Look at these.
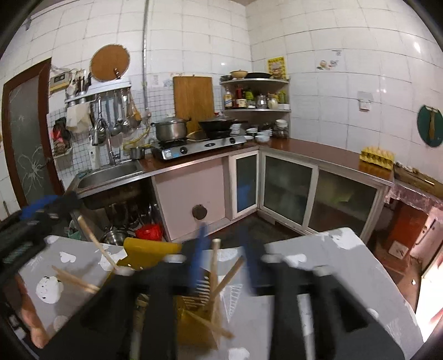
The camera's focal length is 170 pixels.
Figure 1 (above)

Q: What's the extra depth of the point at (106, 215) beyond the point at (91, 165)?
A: 0.23 m
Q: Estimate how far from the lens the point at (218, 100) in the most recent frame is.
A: 1.71 m
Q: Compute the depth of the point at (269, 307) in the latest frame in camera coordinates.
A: 0.24 m
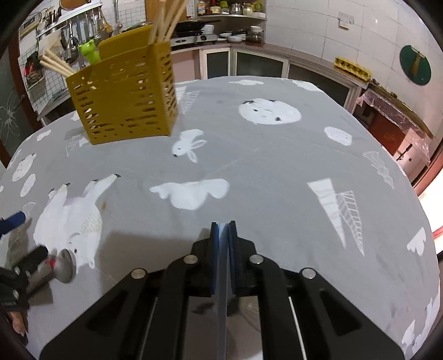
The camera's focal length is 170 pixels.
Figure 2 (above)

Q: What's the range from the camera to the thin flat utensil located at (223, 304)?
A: 0.10 m
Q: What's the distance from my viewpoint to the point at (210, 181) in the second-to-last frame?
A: 1.31 m
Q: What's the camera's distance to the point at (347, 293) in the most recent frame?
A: 0.09 m
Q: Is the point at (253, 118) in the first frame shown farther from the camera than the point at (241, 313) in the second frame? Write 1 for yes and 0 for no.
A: 1
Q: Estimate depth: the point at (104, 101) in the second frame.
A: 0.17 m
